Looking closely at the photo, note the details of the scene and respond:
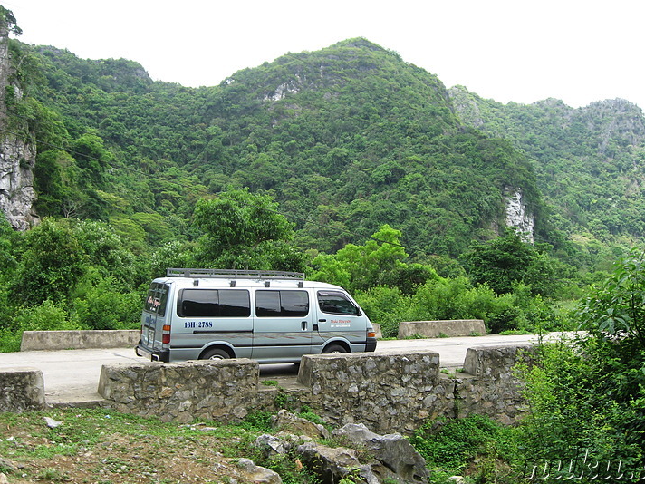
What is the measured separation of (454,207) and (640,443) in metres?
72.1

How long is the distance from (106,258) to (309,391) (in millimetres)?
24552

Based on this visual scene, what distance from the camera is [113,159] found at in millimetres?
74983

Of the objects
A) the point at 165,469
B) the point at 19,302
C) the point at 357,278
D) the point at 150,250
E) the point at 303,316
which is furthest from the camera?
the point at 150,250

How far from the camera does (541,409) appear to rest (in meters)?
6.58

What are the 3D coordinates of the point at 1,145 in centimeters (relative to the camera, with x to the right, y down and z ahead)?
(-3008, -903, 4876)

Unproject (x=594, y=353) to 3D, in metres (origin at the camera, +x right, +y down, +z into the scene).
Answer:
(3.52, 1.44, 6.69)

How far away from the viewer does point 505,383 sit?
10.1 meters

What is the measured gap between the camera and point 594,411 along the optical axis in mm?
6211

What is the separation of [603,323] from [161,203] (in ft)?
238

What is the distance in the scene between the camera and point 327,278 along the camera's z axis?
34811 mm

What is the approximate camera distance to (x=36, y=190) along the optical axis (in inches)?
2114

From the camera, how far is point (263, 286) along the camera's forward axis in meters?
9.98

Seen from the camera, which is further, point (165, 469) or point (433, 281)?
point (433, 281)

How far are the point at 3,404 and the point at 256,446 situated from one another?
9.55ft

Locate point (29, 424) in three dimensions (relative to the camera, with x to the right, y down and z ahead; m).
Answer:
(-3.23, 2.01, 5.73)

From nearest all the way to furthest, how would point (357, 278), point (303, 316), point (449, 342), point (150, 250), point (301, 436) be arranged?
point (301, 436) → point (303, 316) → point (449, 342) → point (357, 278) → point (150, 250)

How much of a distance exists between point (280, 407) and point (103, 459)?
315 cm

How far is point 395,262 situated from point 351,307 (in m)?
31.5

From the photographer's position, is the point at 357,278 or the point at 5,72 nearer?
the point at 357,278

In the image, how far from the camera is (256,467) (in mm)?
5541

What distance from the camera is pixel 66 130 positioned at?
203ft

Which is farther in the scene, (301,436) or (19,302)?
(19,302)
